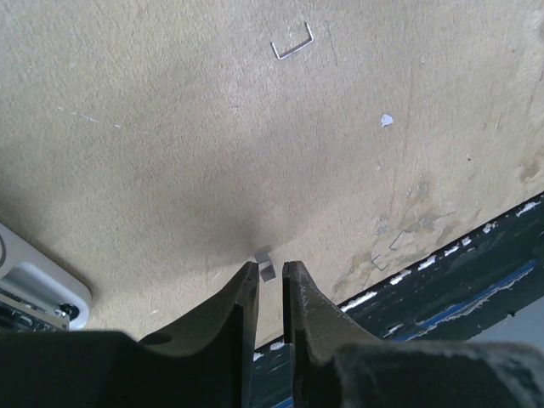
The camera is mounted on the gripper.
* **fingers to the tiny bent staple located at (280, 57) forward along the tool axis:** 1 in
* **tool tip to the longer white stapler located at (0, 289):** 4 in
